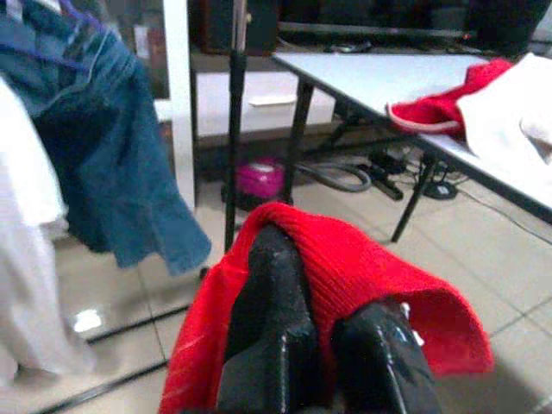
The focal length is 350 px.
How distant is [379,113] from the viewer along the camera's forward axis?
1.645ft

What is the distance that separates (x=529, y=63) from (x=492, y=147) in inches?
6.74

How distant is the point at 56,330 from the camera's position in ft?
2.026

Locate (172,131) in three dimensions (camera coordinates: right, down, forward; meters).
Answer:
(-0.321, -0.228, 1.063)

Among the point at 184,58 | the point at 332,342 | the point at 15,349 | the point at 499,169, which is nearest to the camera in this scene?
the point at 332,342

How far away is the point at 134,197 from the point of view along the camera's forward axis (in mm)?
511

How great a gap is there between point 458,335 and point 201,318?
65mm

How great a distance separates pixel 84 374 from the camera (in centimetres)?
81.4

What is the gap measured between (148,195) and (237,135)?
26.6 cm

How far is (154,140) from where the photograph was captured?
1.591 ft

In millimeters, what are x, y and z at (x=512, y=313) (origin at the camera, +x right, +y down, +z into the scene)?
(755, 343, 1124)

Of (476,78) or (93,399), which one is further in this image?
(93,399)

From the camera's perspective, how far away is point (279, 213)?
81 millimetres

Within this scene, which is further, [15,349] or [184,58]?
[184,58]

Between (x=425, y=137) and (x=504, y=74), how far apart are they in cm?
16.2

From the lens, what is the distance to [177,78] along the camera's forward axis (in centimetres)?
97.1

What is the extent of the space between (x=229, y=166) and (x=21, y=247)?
40.1 centimetres

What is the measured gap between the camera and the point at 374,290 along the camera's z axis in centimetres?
6.1

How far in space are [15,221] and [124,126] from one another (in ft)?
0.579

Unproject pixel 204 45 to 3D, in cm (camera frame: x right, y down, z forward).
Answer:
(-21.9, -48.4, 104.9)

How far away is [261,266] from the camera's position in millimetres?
68

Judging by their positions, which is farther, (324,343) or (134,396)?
(134,396)

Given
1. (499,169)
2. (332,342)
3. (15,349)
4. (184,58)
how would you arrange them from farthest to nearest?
(184,58) > (15,349) > (499,169) > (332,342)
